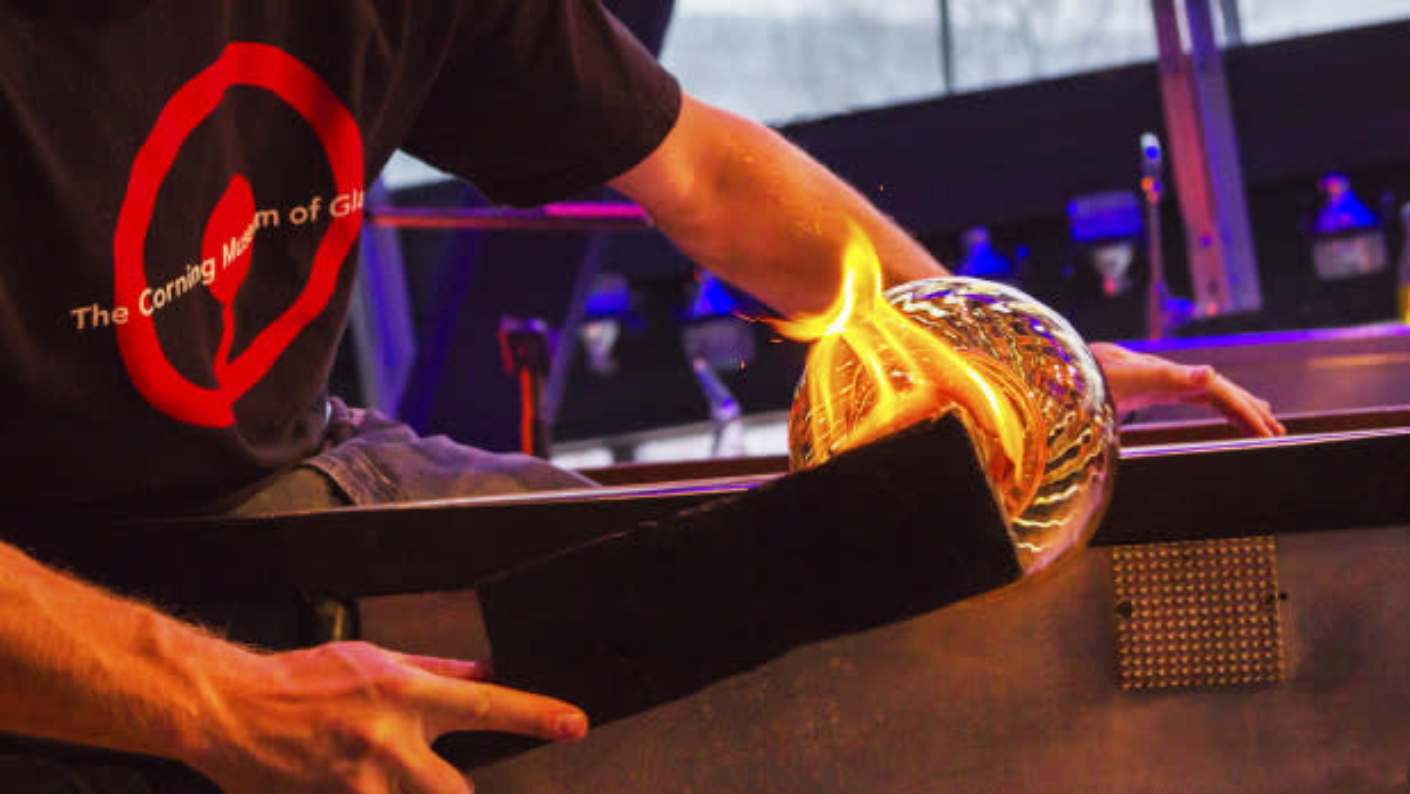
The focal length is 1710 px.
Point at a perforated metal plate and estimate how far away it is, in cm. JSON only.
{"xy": [1198, 614], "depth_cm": 131.4}
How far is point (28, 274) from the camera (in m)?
1.373
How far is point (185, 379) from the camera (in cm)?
144.5
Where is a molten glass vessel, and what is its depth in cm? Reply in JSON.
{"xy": [977, 382], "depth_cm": 108.1}
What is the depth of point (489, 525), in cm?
126.7
